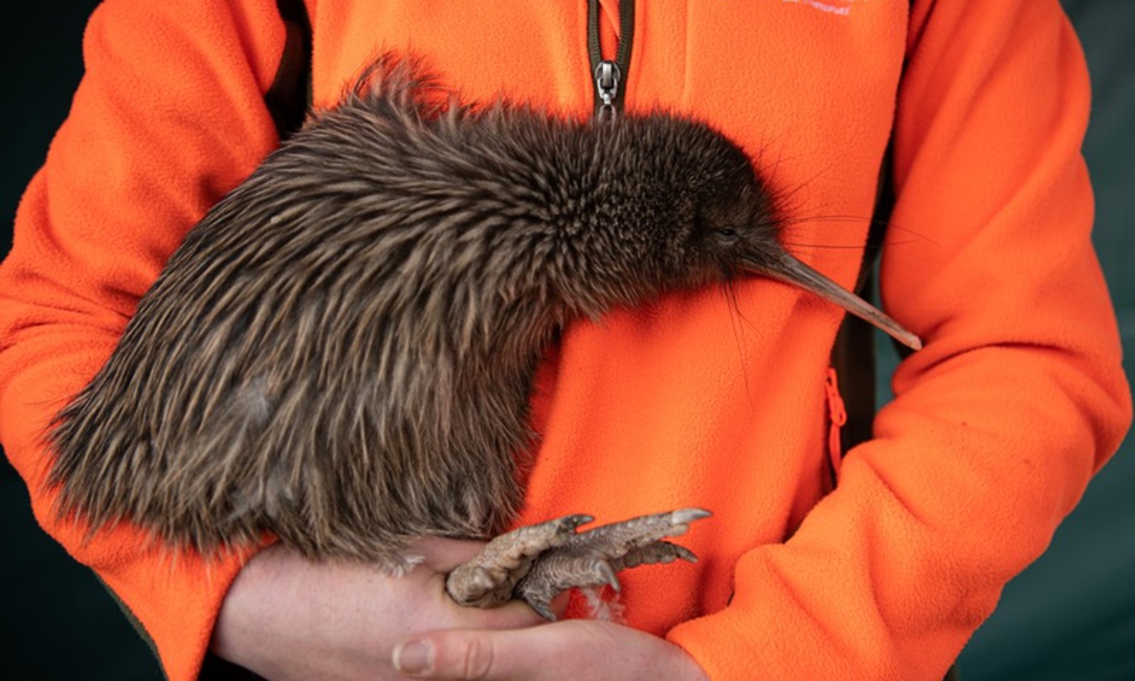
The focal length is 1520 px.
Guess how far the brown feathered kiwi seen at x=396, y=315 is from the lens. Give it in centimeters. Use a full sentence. The estimated depth of the brown feathered kiwi seen at x=396, y=315 from the camera is 71.3cm.
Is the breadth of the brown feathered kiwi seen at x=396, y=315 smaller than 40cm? Yes.
